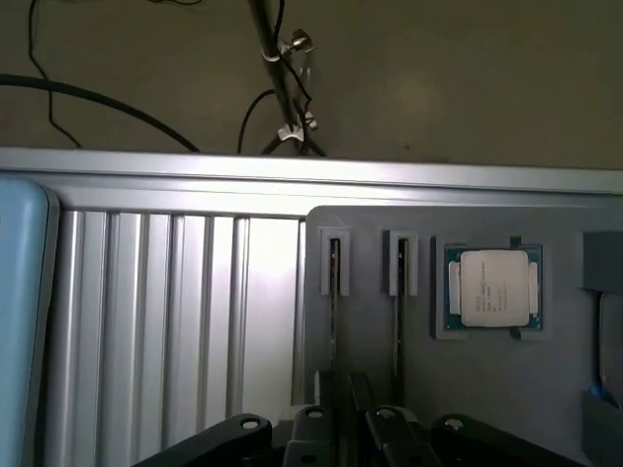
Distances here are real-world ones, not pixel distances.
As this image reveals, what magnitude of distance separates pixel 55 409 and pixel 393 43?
1.167m

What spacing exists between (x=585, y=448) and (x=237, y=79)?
1116 millimetres

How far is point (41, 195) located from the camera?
8.30 inches

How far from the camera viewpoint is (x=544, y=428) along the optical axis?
22.5 cm

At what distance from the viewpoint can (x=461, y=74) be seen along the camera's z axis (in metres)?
1.112

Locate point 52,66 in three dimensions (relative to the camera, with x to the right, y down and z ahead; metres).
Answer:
(-0.752, -0.484, 1.123)

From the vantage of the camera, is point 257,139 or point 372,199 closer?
point 372,199

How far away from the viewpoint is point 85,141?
1109 millimetres

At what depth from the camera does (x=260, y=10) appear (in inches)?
12.70

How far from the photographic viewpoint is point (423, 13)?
1.122 meters

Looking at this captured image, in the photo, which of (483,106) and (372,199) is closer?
(372,199)

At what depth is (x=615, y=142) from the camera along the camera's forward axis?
1093mm

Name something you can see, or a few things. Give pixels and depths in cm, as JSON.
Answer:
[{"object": "grey holder", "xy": [470, 393], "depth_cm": 22.6}, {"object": "thin dark ram stick", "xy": [400, 324], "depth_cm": 22.5}, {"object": "processor chip", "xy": [491, 288], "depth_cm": 21.5}]

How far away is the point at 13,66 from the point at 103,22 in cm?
29.0

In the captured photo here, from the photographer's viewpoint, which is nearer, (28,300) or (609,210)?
(28,300)

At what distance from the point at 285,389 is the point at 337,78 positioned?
40.64 inches

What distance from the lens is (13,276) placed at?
205mm

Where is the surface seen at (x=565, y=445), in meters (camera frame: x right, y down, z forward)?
(0.149, 0.125, 0.225)
